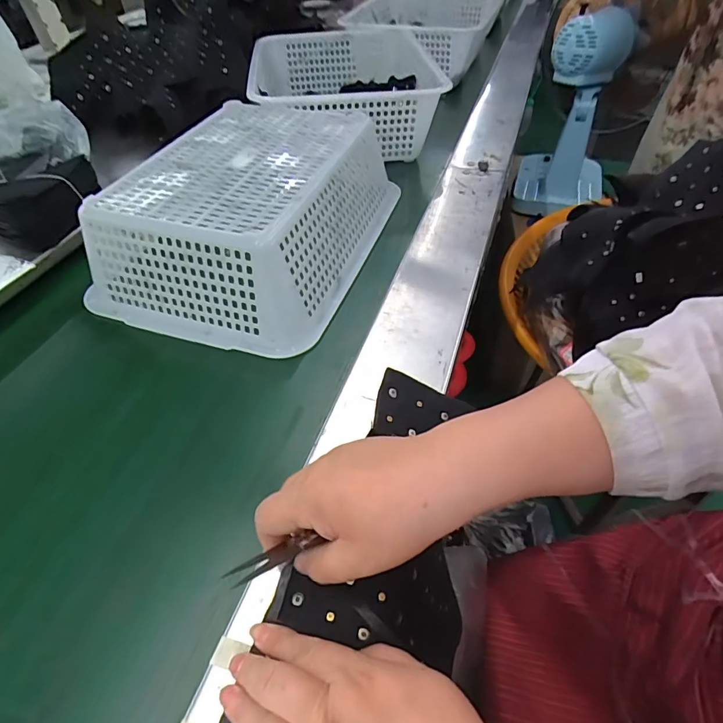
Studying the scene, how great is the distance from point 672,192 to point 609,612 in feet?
1.692

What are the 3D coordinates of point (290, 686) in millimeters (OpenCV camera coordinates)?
(-34, 157, 215)

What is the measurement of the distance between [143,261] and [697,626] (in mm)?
578

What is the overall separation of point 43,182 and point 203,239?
0.292 metres

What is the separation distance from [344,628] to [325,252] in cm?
36.6

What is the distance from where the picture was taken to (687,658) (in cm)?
31.6

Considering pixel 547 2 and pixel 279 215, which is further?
pixel 547 2

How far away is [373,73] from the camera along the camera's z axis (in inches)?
34.86

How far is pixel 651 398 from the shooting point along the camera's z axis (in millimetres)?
244

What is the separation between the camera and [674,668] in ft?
1.045

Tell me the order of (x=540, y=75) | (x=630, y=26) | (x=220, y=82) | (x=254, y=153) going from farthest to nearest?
(x=540, y=75) → (x=630, y=26) → (x=220, y=82) → (x=254, y=153)

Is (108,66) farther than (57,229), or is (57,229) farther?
(108,66)

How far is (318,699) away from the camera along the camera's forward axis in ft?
0.692

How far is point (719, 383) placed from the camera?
0.783ft

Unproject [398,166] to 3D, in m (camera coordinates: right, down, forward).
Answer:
(0.060, -0.314, 0.720)

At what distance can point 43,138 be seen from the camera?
0.597 meters

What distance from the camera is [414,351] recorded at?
1.354 feet

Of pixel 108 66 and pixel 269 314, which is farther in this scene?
pixel 108 66

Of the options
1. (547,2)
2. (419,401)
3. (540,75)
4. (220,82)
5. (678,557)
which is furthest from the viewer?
(547,2)

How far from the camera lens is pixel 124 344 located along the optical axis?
0.470 m

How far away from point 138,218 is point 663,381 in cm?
46.0

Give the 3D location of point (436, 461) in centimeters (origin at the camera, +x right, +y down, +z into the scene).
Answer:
(4.1, 5.4, 24.2)

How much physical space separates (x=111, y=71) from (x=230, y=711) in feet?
3.137
